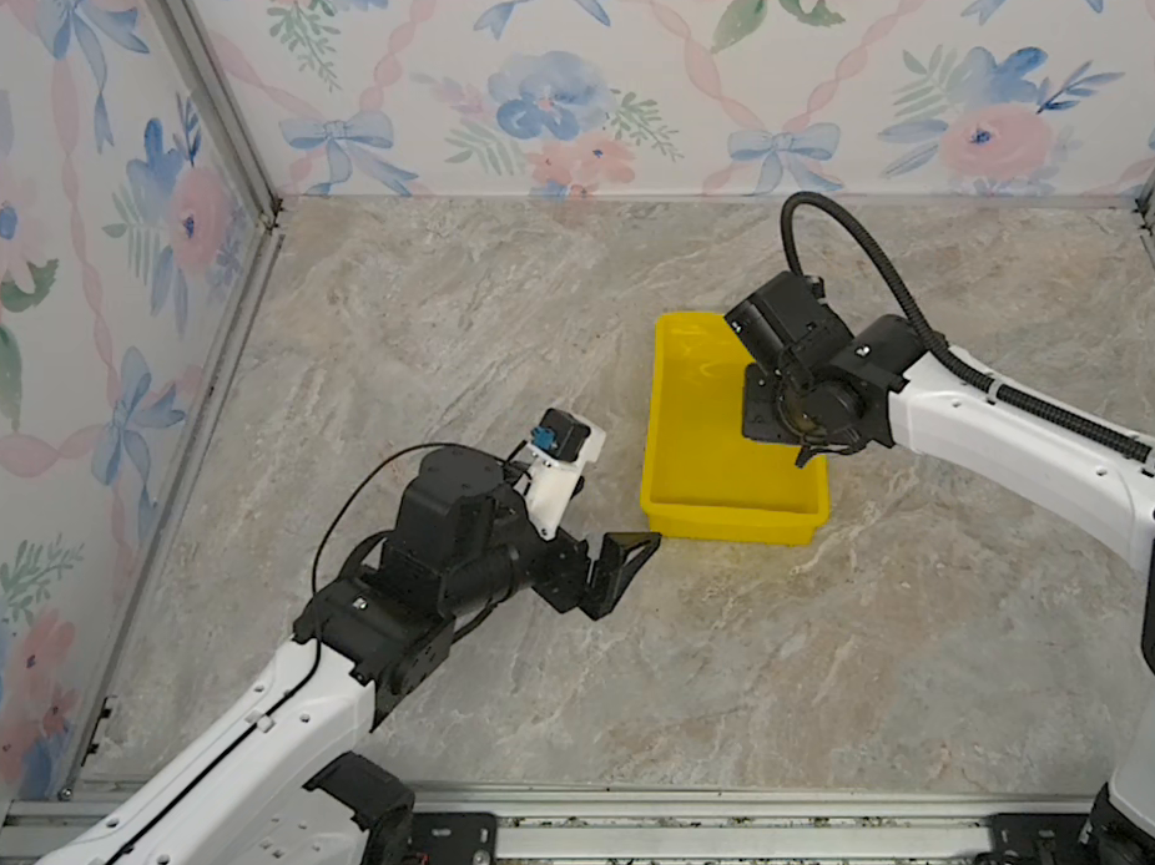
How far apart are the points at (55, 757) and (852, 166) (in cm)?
107.0
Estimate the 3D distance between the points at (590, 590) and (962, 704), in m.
0.38
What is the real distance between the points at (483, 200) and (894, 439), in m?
0.76
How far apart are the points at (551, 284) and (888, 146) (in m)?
0.47
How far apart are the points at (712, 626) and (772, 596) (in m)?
0.07
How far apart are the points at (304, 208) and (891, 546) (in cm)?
84.5
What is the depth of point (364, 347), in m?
1.09
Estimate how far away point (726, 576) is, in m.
0.91
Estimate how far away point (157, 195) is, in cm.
102.4
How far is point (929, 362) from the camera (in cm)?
60.9
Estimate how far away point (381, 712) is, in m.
0.58
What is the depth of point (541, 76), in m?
1.11
